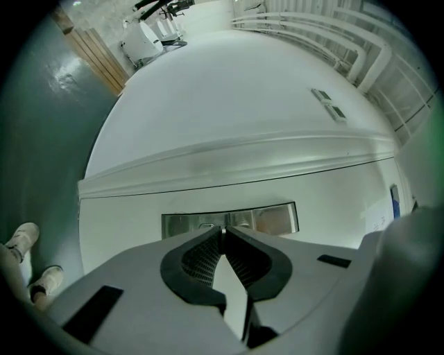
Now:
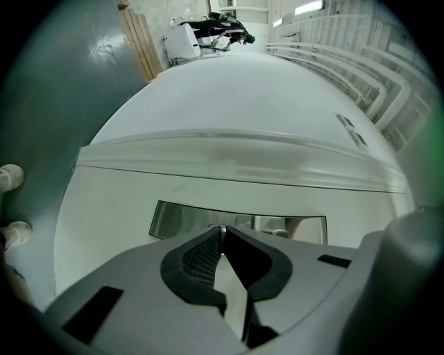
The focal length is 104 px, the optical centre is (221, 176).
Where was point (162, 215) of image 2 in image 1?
[168, 226]
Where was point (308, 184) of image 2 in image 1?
[281, 175]
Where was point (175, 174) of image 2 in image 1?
[168, 190]
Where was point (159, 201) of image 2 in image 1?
[162, 215]
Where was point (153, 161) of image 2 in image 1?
[147, 183]
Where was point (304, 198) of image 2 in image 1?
[278, 189]
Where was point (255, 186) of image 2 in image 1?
[233, 188]
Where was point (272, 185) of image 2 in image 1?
[248, 184]
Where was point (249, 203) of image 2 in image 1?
[230, 203]
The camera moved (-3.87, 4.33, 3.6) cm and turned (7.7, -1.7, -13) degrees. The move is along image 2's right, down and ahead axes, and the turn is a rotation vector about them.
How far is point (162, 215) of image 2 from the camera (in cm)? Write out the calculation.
Match in image 1: (168, 226)
Lens distortion: too large to triangulate
Depth by eye ≈ 17.1 cm
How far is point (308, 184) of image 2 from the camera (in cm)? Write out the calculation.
Match in image 1: (281, 175)
Lens distortion: too large to triangulate
Depth by eye ≈ 17.7 cm
